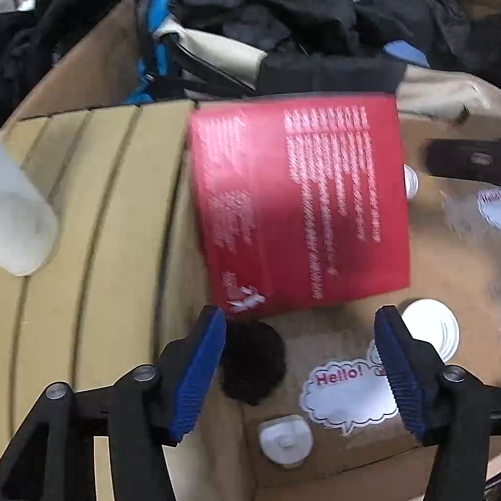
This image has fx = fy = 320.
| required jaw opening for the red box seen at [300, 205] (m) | 0.11 |
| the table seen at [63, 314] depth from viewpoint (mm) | 167 |
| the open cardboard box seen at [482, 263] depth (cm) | 21 |
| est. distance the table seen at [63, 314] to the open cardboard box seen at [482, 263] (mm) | 303 |
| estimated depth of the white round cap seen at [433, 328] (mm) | 170 |
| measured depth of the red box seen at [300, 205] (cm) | 15 |
